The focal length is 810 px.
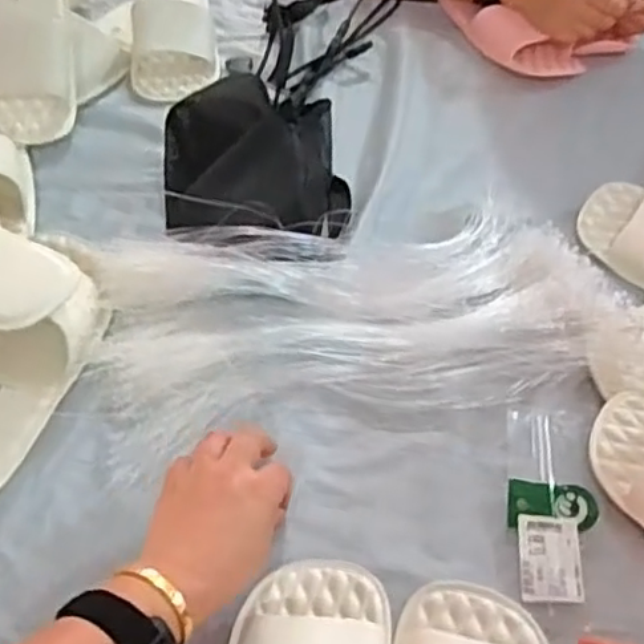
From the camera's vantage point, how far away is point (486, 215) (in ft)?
2.432

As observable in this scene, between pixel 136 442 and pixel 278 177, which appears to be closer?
pixel 136 442

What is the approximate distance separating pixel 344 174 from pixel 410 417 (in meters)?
0.279

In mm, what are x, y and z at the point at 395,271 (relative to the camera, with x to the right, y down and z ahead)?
(64, -44, 704)

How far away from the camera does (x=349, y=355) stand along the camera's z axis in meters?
0.637

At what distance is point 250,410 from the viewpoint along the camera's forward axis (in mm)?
613

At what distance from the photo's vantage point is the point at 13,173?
0.753m

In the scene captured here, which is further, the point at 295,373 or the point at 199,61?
the point at 199,61

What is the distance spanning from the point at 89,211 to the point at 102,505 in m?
0.301

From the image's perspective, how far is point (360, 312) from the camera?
0.688 m

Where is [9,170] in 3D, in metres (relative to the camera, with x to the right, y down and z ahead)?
(-0.289, -0.140, 0.752)

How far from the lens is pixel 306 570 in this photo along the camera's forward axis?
1.714 feet

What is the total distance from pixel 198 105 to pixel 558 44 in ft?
1.392

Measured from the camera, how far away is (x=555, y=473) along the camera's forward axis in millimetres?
579

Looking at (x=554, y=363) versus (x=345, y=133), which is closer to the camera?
(x=554, y=363)

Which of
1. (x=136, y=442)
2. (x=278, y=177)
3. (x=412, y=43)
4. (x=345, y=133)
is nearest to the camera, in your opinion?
(x=136, y=442)

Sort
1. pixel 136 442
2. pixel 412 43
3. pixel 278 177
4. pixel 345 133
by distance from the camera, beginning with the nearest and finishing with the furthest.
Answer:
pixel 136 442 < pixel 278 177 < pixel 345 133 < pixel 412 43

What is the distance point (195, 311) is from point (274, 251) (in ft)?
0.261

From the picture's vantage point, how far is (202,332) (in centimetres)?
63.8

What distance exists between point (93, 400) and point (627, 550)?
400 mm

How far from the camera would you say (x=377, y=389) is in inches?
24.52

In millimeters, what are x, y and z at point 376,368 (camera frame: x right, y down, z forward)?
(42, 36, 631)

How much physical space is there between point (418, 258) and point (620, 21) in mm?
417
